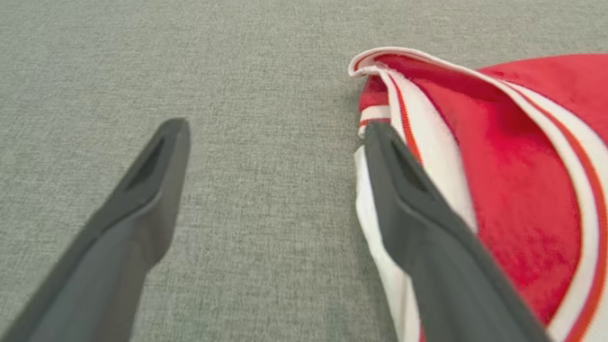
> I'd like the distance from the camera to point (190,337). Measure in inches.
6.0 inches
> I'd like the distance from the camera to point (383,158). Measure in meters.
0.092 meters
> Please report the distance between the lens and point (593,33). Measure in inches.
10.5 inches
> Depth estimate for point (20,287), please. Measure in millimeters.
159 millimeters
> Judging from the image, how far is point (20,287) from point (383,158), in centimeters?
14.7 centimeters
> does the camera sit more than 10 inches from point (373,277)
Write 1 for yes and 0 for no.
0
